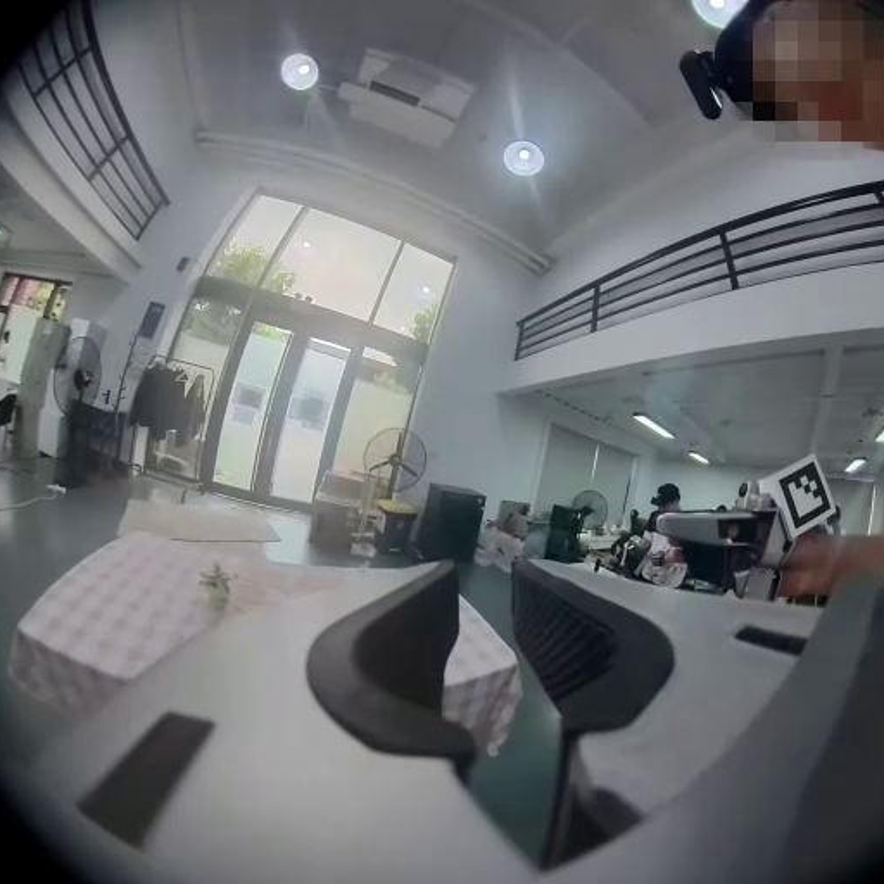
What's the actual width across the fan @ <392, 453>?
I'd estimate 0.714 meters.
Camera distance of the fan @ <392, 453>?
Approximately 3.067 meters.
